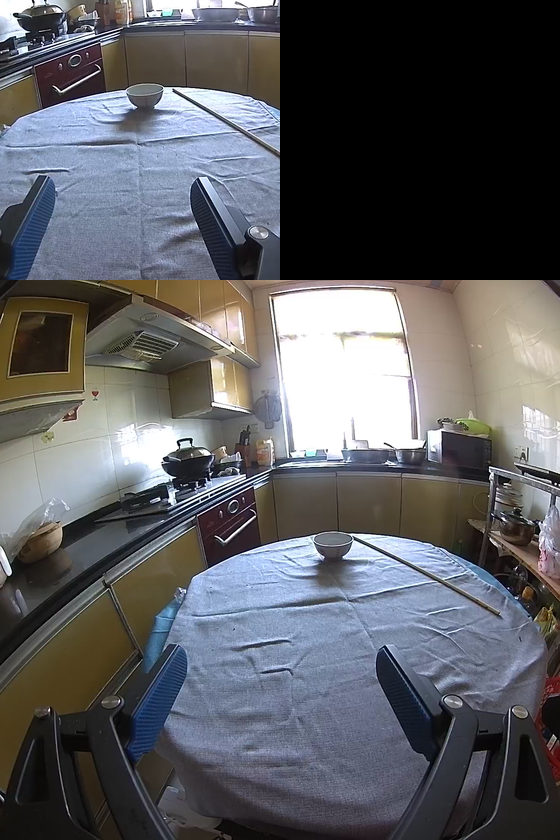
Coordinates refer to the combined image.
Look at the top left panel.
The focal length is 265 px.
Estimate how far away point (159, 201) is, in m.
0.42
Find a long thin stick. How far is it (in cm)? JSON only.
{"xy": [236, 127], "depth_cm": 61.9}
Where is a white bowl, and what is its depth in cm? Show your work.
Location: (145, 95)
Opposite edges: (126, 96), (162, 96)
Apparent size = 162 - 126 = 36 px
True size ~ 10.2 cm
Distance from the camera = focal length * true size / apparent size = 265 * 10.2 / 36 = 75.1 cm
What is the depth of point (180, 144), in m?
0.58
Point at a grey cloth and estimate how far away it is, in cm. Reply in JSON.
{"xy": [138, 193], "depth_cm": 44.3}
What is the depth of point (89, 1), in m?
2.32
